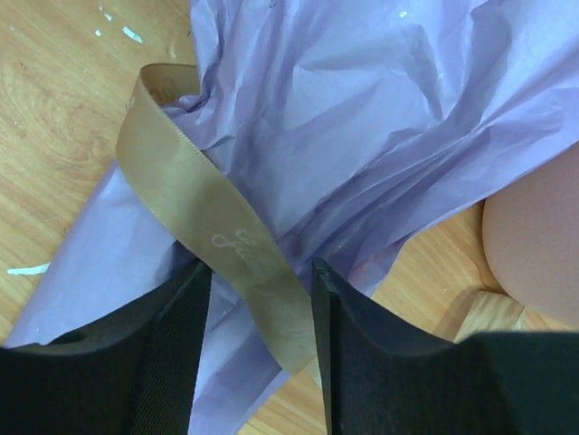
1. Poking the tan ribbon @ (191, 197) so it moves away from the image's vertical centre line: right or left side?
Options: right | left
right
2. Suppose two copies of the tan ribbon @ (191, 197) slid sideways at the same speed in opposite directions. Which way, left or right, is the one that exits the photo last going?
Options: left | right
right
